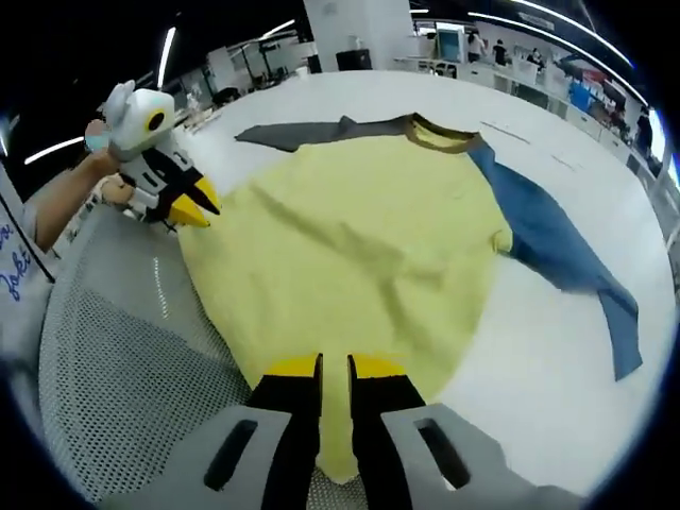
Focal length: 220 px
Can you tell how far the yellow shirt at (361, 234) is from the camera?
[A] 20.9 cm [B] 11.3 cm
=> A
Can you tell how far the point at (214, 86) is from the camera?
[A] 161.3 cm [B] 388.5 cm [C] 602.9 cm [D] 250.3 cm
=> B
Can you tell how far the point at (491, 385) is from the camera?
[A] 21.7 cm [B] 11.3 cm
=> B
